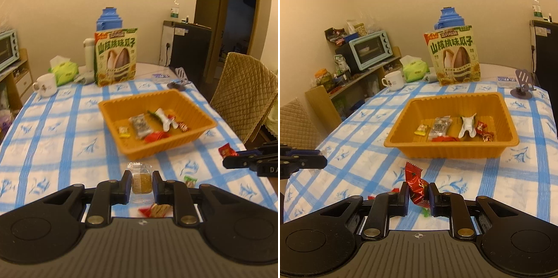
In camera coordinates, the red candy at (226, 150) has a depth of 8.6 inches.
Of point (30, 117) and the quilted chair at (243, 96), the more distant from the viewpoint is the quilted chair at (243, 96).
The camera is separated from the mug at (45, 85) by 21.7 inches.
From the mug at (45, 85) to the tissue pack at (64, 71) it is 5.8 inches.
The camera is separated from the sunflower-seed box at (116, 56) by 23.5 inches.
